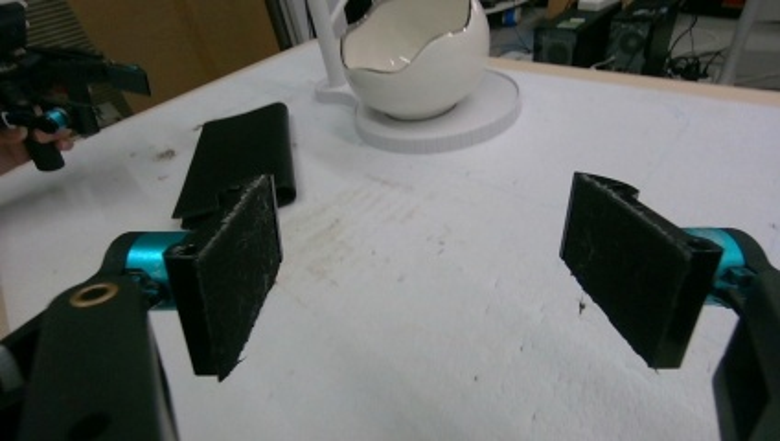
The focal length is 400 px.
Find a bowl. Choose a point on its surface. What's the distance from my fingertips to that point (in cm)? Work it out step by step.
Where the fingertips would meet: at (421, 243), depth ≈ 11.2 cm
Bowl: at (440, 48), depth ≈ 30.8 cm
Ahead = object depth − fingertip depth = 30.8 − 11.2 = 19.6 cm
Right of the fingertips ≈ 3.0 cm
Down from the fingertips ≈ -13.9 cm
Total distance = √(ahead² + right² + down²) = √(19.6² + 3.0² + (-13.9)²) = 24.2 cm
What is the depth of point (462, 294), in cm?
22.5
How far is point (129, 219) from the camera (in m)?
0.353
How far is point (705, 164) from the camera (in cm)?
27.2
